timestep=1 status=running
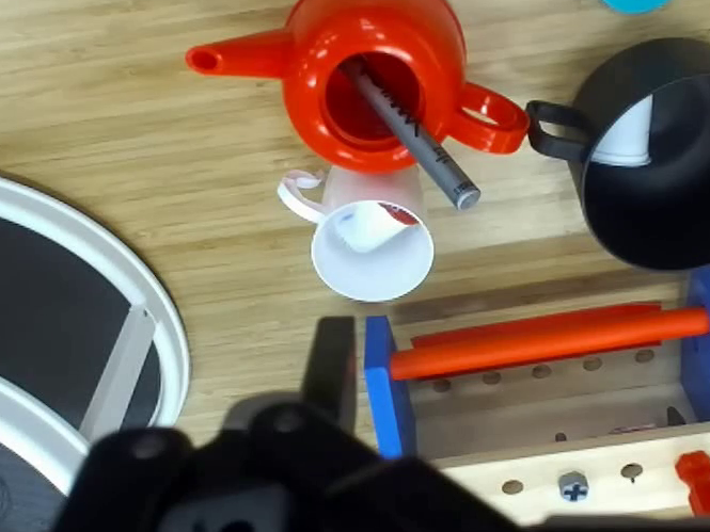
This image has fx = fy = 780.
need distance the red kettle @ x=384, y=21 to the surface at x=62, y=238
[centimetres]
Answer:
28.0 cm.
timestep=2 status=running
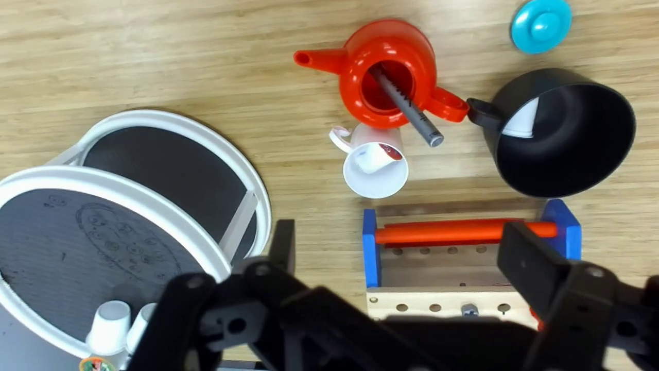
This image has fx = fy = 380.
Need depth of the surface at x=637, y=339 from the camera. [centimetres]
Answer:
11.3 cm.
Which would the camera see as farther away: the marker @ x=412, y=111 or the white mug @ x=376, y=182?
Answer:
The white mug.
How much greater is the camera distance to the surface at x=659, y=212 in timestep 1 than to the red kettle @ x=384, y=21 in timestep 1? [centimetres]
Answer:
10.3 cm.
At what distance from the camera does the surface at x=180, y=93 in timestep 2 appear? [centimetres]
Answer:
50.1 cm.
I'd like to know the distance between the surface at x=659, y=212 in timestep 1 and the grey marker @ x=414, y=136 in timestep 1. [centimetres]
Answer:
19.8 cm.
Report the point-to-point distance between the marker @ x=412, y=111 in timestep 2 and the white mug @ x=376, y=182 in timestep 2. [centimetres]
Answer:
12.3 cm.
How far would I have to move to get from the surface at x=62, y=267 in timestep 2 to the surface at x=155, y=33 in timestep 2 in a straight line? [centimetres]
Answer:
29.6 cm.
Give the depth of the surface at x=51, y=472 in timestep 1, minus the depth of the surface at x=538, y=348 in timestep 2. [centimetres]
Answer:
36.3 cm.
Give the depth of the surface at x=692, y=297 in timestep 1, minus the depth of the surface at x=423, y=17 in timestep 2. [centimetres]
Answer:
12.5 cm.
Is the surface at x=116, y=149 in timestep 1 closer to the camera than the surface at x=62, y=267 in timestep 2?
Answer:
No.
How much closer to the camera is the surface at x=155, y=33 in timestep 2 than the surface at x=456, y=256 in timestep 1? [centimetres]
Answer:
11.7 cm.
